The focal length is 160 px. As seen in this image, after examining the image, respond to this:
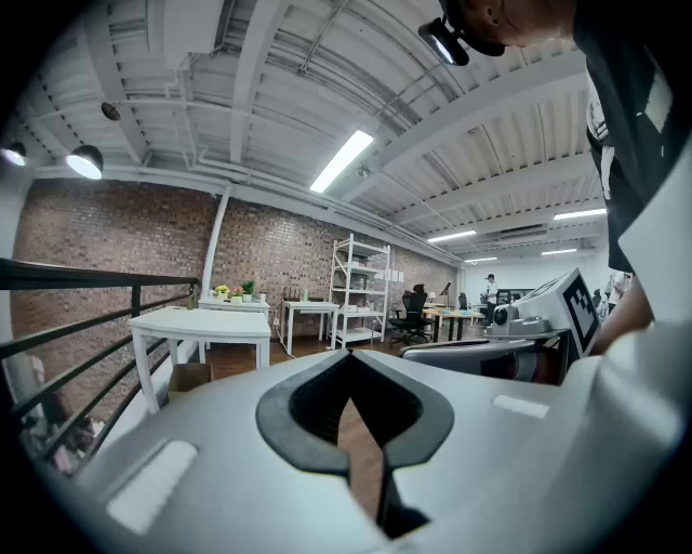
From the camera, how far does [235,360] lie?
164.4 cm

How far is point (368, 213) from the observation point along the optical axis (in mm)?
3072

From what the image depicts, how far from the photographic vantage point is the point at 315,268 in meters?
3.01

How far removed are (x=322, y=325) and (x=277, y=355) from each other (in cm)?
105.0

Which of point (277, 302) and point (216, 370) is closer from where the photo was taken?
point (216, 370)

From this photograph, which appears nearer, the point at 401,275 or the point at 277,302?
the point at 277,302

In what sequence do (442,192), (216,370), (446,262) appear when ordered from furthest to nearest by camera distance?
(446,262) → (442,192) → (216,370)

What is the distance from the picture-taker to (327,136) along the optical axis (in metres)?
1.72

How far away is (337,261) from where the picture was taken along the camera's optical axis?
3.12m

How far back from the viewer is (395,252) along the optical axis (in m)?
4.21

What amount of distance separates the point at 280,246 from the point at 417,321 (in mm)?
2780

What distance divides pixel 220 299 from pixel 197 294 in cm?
73.5

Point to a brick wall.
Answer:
(120, 243)

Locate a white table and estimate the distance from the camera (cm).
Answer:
(200, 324), 70.3 cm

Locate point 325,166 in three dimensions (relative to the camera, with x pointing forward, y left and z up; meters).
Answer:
(1.673, 0.241, 1.268)

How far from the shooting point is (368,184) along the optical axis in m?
2.26

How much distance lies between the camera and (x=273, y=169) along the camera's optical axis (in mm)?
2359

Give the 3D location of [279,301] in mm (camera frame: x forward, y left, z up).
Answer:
(2627, 1139, -436)

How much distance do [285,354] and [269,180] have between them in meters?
2.64
